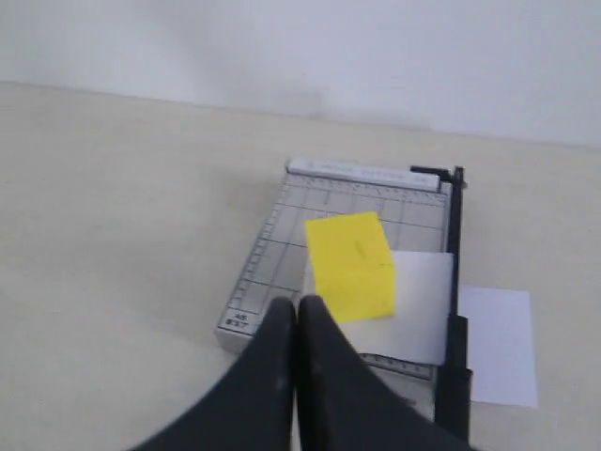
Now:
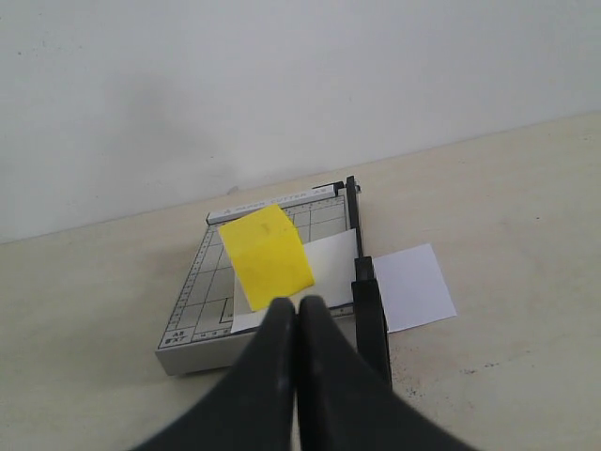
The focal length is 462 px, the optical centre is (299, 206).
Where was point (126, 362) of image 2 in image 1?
[180, 307]
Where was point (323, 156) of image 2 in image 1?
[433, 114]
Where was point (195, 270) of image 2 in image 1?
[267, 234]
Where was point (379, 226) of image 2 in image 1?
[475, 241]
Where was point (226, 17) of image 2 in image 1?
out of view
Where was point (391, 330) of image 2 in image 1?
hidden
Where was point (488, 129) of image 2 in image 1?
out of view
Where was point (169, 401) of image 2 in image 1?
[216, 377]
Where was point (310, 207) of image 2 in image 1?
[404, 195]
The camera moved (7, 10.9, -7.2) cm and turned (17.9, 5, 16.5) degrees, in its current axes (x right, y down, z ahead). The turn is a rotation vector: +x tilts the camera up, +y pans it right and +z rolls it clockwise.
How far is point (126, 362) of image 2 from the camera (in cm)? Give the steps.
Match in image 1: (180, 307)
Lens distortion: small
Corrected for the turn = (180, 307) rotated by (-17.9, -5, -16.5) degrees = (178, 522)
Shift in y = 522 − 362 = 160 px
Pixels from centre = 522 − 206 = 316 px
Depth = (focal length × move down − pixels from centre × move ahead) ÷ shift = (462 × 10.9 − 316 × (-7.2)) ÷ 160 = (5035.8 − (-2275.2)) ÷ 160 = 7311 ÷ 160 = 45.7 cm
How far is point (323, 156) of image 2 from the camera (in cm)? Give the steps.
Match in image 1: (433, 114)
Lens distortion: small
Corrected for the turn = (433, 114) rotated by (-17.9, -5, -16.5) degrees = (378, 231)
Shift in y = 231 − 156 = 75 px
Pixels from centre = 231 − 206 = 25 px
Depth = (focal length × move down − pixels from centre × move ahead) ÷ shift = (462 × 10.9 − 25 × (-7.2)) ÷ 75 = (5035.8 − (-180)) ÷ 75 = 5215.8 ÷ 75 = 69.5 cm
